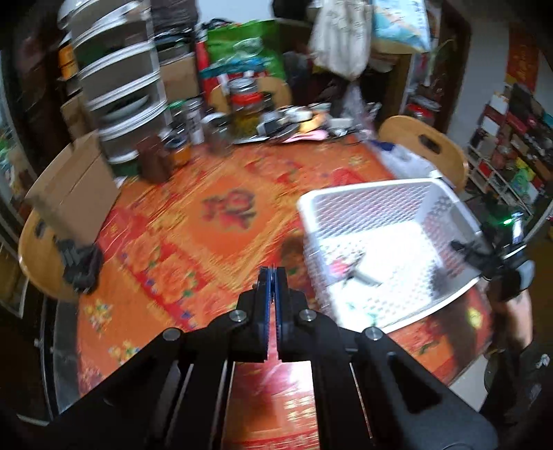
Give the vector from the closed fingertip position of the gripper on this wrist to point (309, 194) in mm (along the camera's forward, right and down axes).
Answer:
(170, 56, -69)

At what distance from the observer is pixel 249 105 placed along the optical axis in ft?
1.86

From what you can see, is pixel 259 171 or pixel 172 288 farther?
pixel 259 171

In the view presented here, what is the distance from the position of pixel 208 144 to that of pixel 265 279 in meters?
0.61

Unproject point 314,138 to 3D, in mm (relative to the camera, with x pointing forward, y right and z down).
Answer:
(620, 134, -246)

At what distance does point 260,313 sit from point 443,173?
827 mm

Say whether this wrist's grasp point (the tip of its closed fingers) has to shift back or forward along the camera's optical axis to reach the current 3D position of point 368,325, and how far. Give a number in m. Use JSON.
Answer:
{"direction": "forward", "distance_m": 0.148}

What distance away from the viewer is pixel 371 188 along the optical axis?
319mm

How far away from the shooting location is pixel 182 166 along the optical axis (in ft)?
1.89

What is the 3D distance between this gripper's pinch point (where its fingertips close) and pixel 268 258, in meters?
0.25

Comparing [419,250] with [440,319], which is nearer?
[440,319]

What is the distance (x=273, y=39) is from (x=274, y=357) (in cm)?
125.7

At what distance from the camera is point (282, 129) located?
61.3 centimetres

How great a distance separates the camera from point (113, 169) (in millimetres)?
542

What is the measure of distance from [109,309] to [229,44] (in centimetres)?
116.3

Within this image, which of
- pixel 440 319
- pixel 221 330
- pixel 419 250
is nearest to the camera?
pixel 221 330

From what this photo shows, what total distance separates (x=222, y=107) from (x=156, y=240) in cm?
73.7

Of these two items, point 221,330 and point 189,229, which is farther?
point 189,229

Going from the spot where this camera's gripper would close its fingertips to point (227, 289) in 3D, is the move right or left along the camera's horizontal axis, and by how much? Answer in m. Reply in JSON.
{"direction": "left", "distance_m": 0.073}

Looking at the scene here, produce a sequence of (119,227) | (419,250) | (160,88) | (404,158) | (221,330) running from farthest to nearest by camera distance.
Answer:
1. (404,158)
2. (160,88)
3. (119,227)
4. (419,250)
5. (221,330)

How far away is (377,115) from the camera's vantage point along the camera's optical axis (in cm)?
87.8

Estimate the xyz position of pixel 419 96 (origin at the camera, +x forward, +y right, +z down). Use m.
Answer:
(1.470, 1.483, -1.215)

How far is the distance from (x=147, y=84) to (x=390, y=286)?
2.438ft

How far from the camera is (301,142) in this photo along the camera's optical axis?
64.3cm

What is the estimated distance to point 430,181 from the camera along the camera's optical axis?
0.33m

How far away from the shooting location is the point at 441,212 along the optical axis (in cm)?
33.5

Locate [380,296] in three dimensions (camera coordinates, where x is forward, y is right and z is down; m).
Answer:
(0.308, 0.184, 0.133)
